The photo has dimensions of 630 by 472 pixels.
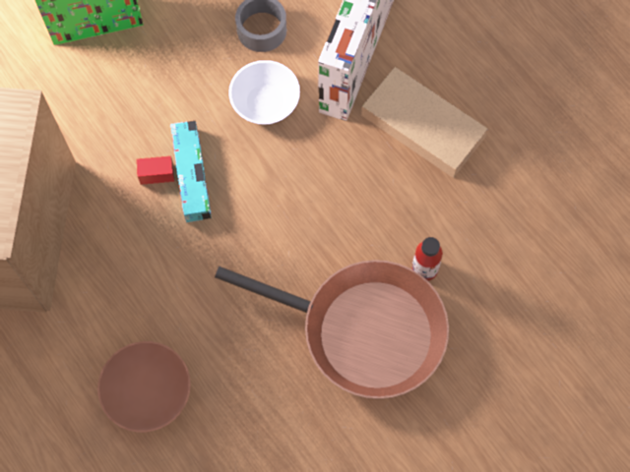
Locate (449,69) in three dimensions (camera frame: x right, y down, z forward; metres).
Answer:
(0.249, -0.309, 2.214)

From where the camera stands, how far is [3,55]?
7.319 feet

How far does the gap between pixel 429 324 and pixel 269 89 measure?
1.738 ft

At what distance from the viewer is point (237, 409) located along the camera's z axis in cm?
199.6

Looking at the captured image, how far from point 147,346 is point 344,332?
1.093 ft

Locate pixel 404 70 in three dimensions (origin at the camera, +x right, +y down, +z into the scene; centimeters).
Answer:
(16.5, -30.7, 221.4)

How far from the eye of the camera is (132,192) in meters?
2.133

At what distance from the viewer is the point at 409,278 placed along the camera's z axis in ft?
6.698

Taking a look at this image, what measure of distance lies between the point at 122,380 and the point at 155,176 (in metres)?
0.365

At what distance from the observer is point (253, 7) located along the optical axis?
7.330ft

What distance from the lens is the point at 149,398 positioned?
2.000 m

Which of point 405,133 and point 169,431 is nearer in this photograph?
point 169,431

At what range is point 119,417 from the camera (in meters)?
1.968

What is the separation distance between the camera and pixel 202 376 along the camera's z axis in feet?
6.616

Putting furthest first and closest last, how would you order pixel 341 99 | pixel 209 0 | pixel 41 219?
pixel 209 0, pixel 341 99, pixel 41 219

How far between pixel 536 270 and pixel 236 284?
52.3cm

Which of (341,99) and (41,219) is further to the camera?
(341,99)

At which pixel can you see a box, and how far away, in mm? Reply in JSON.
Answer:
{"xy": [155, 170], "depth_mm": 2105}
